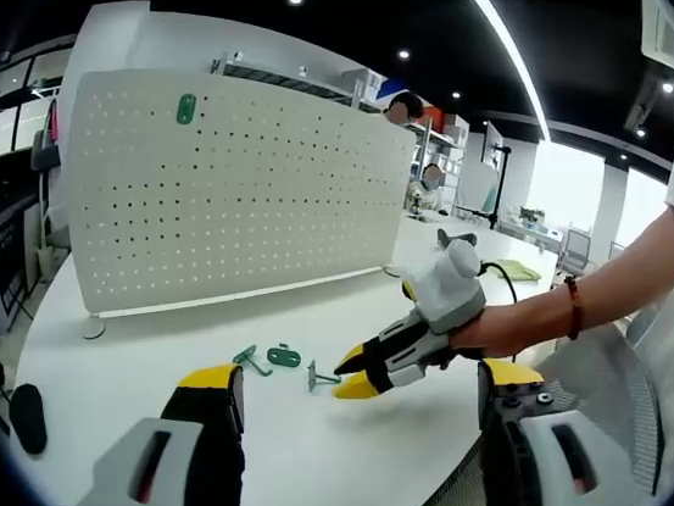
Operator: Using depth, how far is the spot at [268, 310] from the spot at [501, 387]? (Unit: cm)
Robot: About 40.4 cm
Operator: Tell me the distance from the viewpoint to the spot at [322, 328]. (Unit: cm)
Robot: About 40.7 cm
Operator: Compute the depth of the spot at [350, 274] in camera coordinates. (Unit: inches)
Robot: About 24.4 in
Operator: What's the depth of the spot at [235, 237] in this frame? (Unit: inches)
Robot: About 16.0 in
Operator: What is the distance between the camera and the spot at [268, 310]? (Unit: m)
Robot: About 0.431 m
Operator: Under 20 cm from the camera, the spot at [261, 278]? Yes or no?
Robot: No
